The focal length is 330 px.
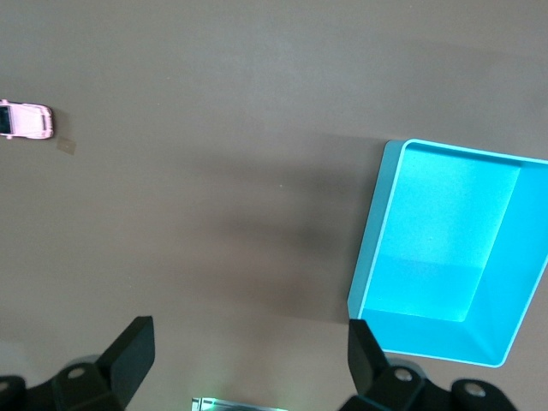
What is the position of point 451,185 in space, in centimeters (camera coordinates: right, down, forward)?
(28.4, -3.5, 53.3)

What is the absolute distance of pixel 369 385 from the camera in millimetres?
114

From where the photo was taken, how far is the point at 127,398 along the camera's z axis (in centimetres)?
12.3

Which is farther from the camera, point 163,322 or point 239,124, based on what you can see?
point 163,322

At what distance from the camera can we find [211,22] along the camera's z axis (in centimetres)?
47.5

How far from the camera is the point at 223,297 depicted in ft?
1.96

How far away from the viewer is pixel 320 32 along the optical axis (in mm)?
475

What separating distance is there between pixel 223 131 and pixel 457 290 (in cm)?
49.0

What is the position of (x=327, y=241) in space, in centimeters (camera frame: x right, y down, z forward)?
(8.7, 5.8, 56.4)

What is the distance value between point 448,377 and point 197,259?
0.53 meters

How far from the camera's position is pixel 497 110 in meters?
0.50

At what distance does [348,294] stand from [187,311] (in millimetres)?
295

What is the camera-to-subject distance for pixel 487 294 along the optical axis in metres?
0.56

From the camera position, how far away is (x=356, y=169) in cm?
52.9

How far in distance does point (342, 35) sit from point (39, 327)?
740 mm

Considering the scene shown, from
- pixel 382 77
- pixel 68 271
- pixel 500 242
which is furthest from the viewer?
pixel 68 271

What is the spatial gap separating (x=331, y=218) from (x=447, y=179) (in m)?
0.20

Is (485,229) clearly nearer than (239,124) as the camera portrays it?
No

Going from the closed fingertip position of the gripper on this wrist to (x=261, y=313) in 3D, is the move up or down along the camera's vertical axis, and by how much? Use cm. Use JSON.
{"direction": "down", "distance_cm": 13.6}

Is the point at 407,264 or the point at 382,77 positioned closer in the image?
the point at 382,77

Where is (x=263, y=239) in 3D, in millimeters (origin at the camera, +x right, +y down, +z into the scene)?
(-22, 55, 565)

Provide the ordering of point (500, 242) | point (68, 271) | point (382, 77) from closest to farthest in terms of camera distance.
point (382, 77) < point (500, 242) < point (68, 271)

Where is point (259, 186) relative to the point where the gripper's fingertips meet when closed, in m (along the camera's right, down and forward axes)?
(-0.016, -0.093, 0.376)

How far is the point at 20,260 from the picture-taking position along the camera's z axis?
58.6 cm

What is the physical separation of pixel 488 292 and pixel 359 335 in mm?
542

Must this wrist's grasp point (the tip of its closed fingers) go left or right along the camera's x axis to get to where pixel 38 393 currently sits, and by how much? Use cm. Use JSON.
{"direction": "left", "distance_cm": 6.4}

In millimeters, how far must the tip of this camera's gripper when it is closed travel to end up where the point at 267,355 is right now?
519
